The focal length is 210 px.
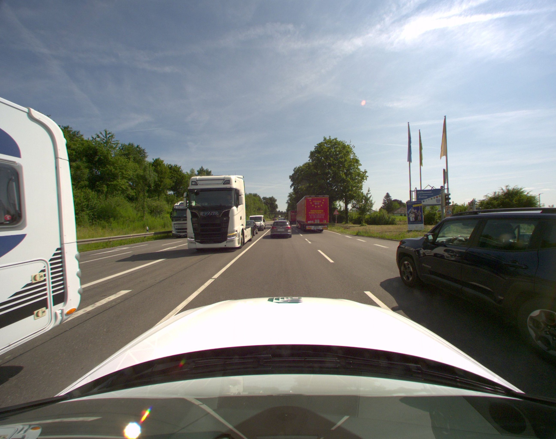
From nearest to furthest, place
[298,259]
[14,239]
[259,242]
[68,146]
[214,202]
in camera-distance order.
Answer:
[14,239] < [68,146] < [298,259] < [214,202] < [259,242]

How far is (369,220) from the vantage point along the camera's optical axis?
154ft

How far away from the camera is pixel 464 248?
10.7 ft

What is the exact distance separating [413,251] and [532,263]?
2.10 m

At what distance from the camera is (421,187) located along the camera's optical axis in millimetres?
24015

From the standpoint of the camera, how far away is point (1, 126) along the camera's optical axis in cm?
181

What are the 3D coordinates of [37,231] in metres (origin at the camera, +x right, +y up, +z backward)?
(-2.40, -0.13, -2.05)

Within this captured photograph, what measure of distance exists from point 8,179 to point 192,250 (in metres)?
9.44

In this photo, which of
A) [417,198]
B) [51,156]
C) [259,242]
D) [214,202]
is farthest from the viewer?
[417,198]

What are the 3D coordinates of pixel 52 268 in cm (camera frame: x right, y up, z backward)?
(-238, -52, -215)

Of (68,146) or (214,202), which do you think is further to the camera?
(214,202)

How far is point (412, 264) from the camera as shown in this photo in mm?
4508

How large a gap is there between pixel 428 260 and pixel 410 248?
21.0 inches

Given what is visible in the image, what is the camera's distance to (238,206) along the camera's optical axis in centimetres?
1016

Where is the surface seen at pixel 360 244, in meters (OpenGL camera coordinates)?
(4.72, -1.55, -12.51)

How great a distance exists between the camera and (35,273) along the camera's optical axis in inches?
79.0

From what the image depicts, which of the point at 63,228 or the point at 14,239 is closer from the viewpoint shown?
the point at 14,239

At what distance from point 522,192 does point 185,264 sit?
38762 mm

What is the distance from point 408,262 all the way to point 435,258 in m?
0.94

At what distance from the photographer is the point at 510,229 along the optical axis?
2.73 meters

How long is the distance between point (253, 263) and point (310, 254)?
279 centimetres

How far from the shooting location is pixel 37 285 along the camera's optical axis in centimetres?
199
